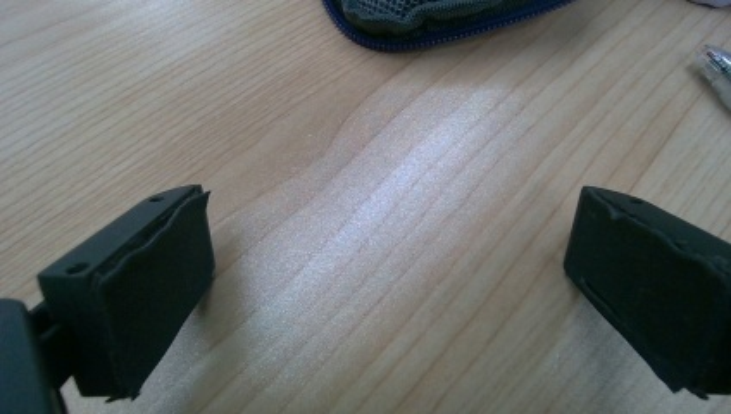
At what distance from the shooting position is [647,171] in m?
0.110

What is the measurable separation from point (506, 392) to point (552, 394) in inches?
0.43

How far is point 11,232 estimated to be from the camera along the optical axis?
0.100m

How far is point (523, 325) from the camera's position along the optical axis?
0.302ft

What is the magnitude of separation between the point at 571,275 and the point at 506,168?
3.4 centimetres

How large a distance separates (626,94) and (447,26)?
63mm

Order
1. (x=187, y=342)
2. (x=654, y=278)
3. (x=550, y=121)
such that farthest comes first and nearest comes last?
(x=550, y=121) → (x=187, y=342) → (x=654, y=278)

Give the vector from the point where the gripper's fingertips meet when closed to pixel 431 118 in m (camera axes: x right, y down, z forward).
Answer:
(0.011, -0.030, 0.004)

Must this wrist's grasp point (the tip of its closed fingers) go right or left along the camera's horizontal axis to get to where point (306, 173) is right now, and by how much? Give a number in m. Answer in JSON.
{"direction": "left", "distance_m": 0.027}

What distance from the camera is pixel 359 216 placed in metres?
0.103

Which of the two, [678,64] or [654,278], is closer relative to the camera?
[654,278]

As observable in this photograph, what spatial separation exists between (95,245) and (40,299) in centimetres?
5.3

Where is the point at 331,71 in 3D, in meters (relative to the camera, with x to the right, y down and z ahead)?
(-0.011, -0.045, 0.123)

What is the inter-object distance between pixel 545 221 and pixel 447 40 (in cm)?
6.4

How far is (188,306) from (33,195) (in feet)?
0.220

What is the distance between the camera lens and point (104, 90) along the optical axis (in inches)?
4.67

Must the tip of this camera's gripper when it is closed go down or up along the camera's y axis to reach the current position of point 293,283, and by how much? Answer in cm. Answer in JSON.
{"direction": "down", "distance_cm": 1.8}

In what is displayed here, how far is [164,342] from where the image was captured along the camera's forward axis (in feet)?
0.229

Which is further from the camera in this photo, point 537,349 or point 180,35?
point 180,35

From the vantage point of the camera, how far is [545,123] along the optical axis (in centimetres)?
11.6

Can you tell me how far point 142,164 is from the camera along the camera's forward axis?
0.356ft

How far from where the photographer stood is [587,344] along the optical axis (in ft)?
0.297

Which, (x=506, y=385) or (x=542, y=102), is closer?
(x=506, y=385)

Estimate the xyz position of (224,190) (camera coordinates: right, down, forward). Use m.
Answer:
(-0.040, -0.005, 0.106)

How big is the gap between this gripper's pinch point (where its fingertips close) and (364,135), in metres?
0.026

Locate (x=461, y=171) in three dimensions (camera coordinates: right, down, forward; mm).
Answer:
(28, -10, 109)

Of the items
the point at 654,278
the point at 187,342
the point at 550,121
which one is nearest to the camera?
the point at 654,278
